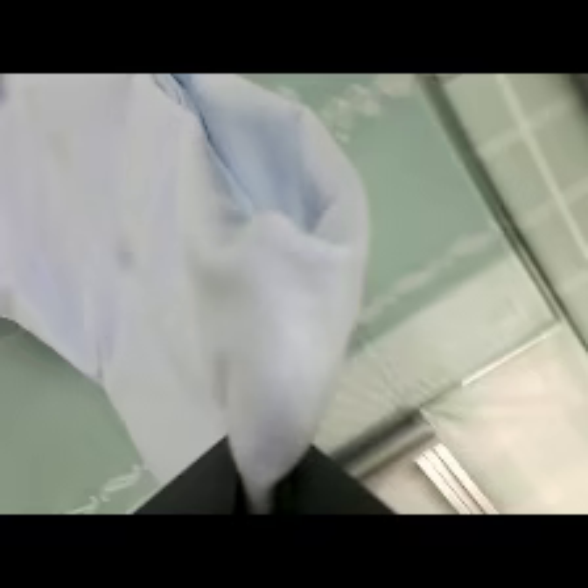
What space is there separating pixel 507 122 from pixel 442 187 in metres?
0.049

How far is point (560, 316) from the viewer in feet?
1.189

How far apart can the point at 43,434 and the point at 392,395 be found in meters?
0.219

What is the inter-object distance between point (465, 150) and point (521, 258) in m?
0.071

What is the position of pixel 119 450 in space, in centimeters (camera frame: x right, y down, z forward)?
(-8.5, 7.7, 37.9)

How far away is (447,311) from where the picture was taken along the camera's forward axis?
36.0cm

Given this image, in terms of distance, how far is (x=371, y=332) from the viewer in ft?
1.189

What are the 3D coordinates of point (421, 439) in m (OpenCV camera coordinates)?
(0.106, 0.071, 0.383)

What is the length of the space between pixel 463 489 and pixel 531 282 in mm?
140

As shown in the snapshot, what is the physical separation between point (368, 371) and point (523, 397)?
0.326ft

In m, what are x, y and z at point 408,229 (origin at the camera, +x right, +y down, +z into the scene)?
(0.088, -0.057, 0.347)

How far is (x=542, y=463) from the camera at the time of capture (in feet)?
1.275

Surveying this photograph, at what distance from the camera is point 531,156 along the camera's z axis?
0.338 m

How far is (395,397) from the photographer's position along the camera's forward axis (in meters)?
0.375

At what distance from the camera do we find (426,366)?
0.369 metres

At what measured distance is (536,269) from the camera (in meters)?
0.356

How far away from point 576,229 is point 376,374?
5.55 inches

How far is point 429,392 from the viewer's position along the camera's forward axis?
374mm
